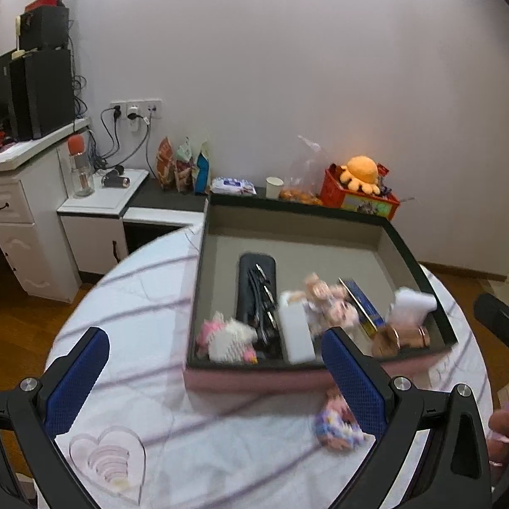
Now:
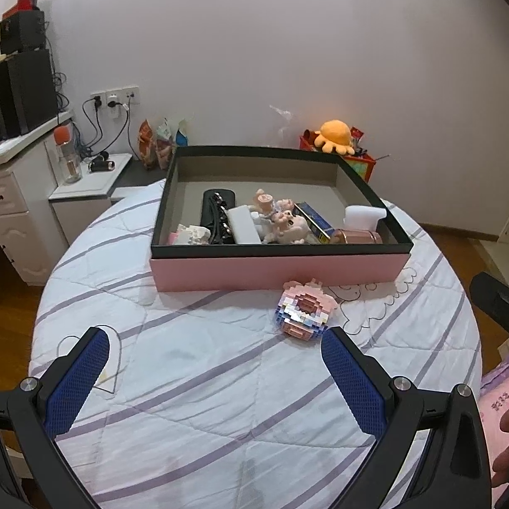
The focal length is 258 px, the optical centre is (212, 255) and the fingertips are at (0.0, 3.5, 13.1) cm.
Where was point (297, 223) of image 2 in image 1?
[350, 317]
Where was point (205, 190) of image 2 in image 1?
[241, 254]
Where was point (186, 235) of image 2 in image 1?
[228, 338]
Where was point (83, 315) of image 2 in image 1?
[98, 412]
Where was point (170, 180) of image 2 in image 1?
[204, 244]
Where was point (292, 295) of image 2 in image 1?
[337, 408]
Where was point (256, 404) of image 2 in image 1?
out of view
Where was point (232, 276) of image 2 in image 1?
[274, 384]
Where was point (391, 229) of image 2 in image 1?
[438, 323]
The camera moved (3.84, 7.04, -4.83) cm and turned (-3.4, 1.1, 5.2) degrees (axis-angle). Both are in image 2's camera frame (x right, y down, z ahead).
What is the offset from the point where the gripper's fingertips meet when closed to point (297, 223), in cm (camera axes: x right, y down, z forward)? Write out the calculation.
Same point in image 1: (350, 317)
Lens distortion: too large to triangulate
Depth by eye ≈ 27.2 cm
Right of the camera ≈ 9.4 cm
Down from the camera ≈ -3.5 cm
Offset = (right, down, depth) − fingertips = (9.4, -3.5, 27.2) − (0.0, 3.5, 13.1) = (9.4, -7.0, 14.1) cm
Would closing now pinch that exact spot? no
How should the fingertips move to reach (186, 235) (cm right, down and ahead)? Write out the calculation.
Same point in image 1: (228, 338)
Lens distortion: small
With the camera's turn undone = (228, 338) rotated by (3.4, -1.1, -5.2) degrees = (229, 320)
Disparity in y = 320 − 235 = 85 px
Pixels from centre = 320 − 255 = 65 px
Depth = (focal length × move down − pixels from centre × move ahead) / disparity = (258 × 7.04 − 65 × (-4.83)) / 85 = (1816.32 − (-313.95)) / 85 = 2130.27 / 85 = 25.1 cm
Right of the camera = (x − centre x) × depth / focal length = (186 − 212) × 25.1 / 258 = -2.5 cm
Down from the camera = (y − centre y) × depth / focal length = (235 − 255) × 25.1 / 258 = -1.9 cm
Offset = (right, down, depth) − fingertips = (-2.5, -1.9, 25.1) − (0.0, 3.5, 13.1) = (-2.5, -5.4, 12.0) cm
Would closing now pinch that exact spot? no
